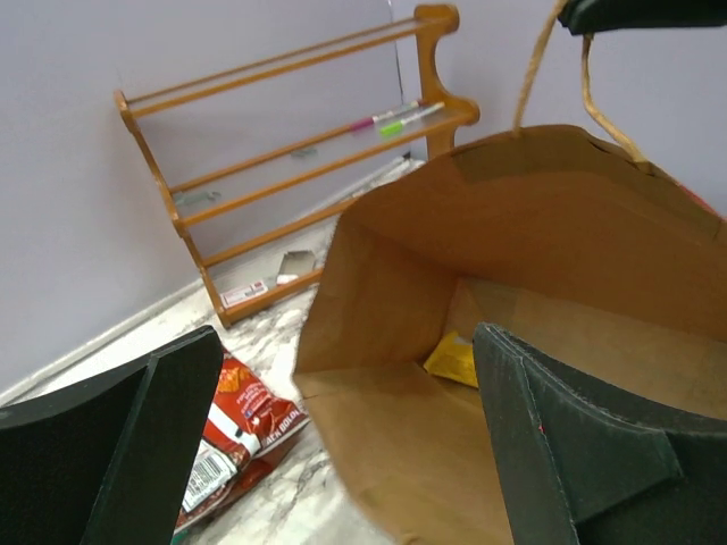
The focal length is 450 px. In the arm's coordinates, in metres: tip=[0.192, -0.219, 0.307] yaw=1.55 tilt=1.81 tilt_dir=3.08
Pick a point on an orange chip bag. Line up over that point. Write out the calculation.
Orange chip bag: at (251, 420)
Spot straight below the gripper: below the image
Gap right in the image ≈ -0.160 m
Gap up in the image ≈ 0.176 m
Image right, in the arm's axes = (cos(yaw), sin(yaw)) = (cos(1.55), sin(1.55)) = (0.021, 1.000)
Image up, in the arm's axes = (-sin(yaw), cos(yaw)) = (-1.000, 0.021)
Move = gap right * image right + gap up * image up = -0.160 * (0.021, 1.000) + 0.176 * (-1.000, 0.021) = (-0.179, -0.156) m
Goal = tip + move = (0.192, -0.219) + (-0.179, -0.156) = (0.013, -0.375) m
Distance to move = sqrt((-0.179)^2 + (-0.156)^2) = 0.237 m
Already lined up (within 0.02 m)? 0.237 >= 0.02, so no
